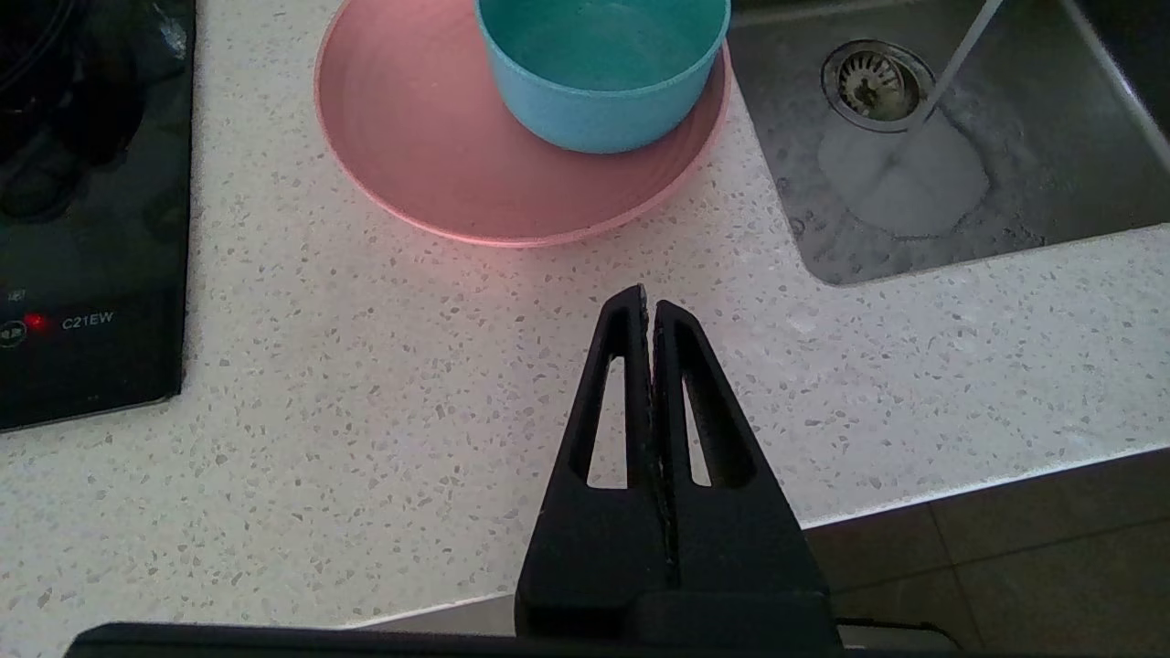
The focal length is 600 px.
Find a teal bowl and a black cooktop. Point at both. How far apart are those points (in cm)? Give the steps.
Teal bowl: pixel (603, 62), depth ~ 30.8 cm
Black cooktop: pixel (95, 53), depth ~ 33.0 cm
Difference in the image plane ~ 28.7 cm
Depth difference = 33.0 - 30.8 = 2.2 cm
Total distance = sqrt(difference in the image plane**2 + depth difference**2) = sqrt(28.7**2 + 2.2**2) = 28.8 cm
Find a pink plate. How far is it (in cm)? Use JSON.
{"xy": [436, 152], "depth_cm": 29.4}
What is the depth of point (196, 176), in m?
0.306
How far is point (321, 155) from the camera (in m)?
0.309
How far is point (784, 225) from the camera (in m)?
0.296
